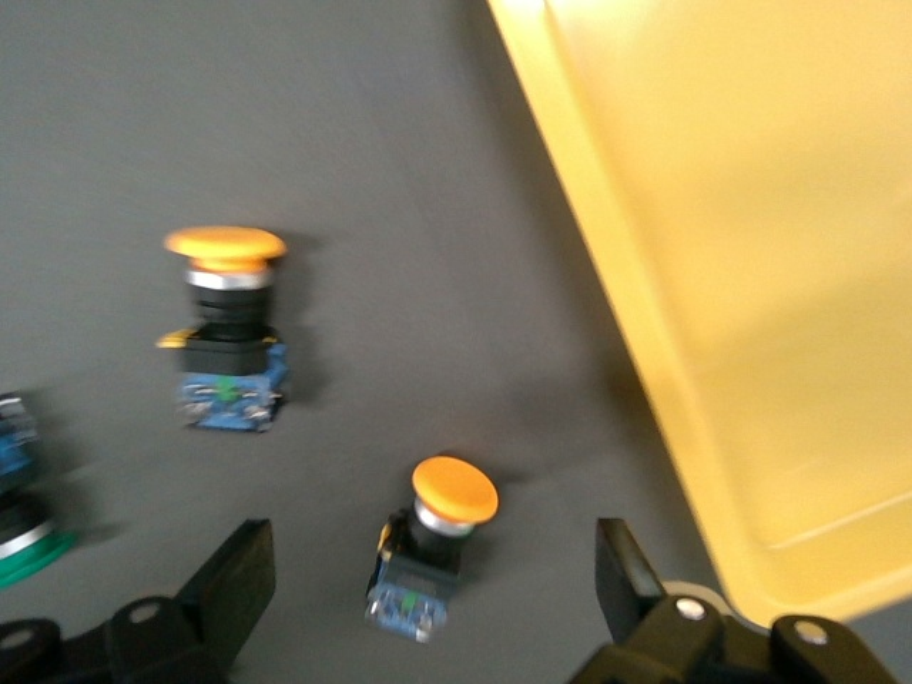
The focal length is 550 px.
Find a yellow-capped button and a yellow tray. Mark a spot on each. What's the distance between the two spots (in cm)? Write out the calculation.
Yellow-capped button: at (458, 492), depth ≈ 23.1 cm
Yellow tray: at (730, 136), depth ≈ 21.6 cm
Difference in the image plane ≈ 18.0 cm
Depth difference = 23.1 - 21.6 = 1.5 cm
Straight-line distance = √(difference in the image plane² + depth difference²) = √(18.0² + 1.5²) = 18.1 cm
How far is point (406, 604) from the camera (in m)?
0.235
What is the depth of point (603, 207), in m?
0.196
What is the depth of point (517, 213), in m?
0.225
